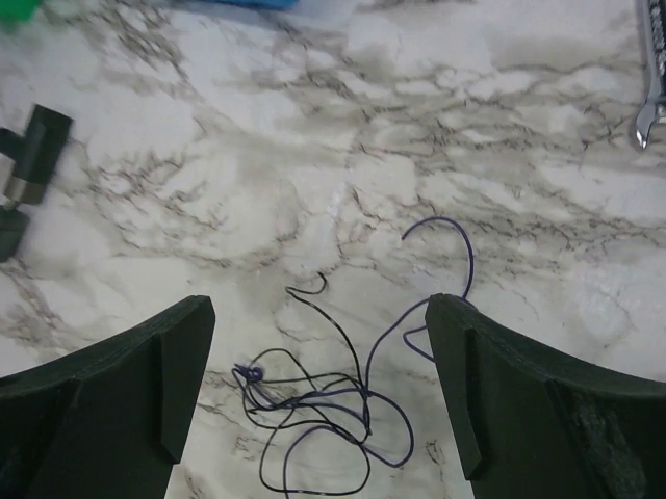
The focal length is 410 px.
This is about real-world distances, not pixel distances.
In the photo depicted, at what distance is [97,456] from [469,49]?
0.26 meters

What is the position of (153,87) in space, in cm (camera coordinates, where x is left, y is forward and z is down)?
(13.7, 30.4, -12.3)

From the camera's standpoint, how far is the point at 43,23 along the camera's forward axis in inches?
13.56

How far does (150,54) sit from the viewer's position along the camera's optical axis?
1.010ft

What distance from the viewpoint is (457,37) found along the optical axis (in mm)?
241

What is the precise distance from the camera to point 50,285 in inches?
12.49

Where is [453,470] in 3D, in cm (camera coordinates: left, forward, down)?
(-6.4, 22.1, 12.0)

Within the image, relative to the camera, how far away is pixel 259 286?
26.4 cm

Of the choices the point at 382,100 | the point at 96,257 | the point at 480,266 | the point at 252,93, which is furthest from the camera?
the point at 96,257

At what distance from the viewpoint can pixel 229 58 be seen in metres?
0.29

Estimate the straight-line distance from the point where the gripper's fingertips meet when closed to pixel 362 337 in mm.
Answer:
101

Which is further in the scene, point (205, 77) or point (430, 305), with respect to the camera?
point (205, 77)

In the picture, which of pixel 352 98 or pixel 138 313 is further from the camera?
pixel 138 313

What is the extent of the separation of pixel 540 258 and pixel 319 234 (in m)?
0.13

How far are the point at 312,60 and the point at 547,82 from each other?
14.3 centimetres

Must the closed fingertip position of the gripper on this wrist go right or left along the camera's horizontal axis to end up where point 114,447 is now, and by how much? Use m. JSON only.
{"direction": "left", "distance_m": 0.040}

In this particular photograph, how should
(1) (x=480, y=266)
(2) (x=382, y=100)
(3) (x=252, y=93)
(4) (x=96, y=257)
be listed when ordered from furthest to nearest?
(4) (x=96, y=257)
(3) (x=252, y=93)
(2) (x=382, y=100)
(1) (x=480, y=266)

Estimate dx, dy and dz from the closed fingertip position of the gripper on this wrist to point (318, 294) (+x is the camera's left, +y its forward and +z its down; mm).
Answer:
(4, 103, 7)

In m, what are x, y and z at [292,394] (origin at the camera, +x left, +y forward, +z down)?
(0.026, 0.252, 0.088)

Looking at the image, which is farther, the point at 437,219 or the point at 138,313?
the point at 138,313

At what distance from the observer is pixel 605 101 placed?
0.705 ft

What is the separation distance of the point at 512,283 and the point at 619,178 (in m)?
0.08

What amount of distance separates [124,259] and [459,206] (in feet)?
0.78

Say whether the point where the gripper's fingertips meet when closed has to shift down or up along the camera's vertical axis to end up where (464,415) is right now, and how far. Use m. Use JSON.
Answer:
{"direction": "down", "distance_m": 0.026}

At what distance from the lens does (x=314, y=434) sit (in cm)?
24.6

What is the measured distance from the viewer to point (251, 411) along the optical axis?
259 mm

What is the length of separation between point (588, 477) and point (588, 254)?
0.591 ft
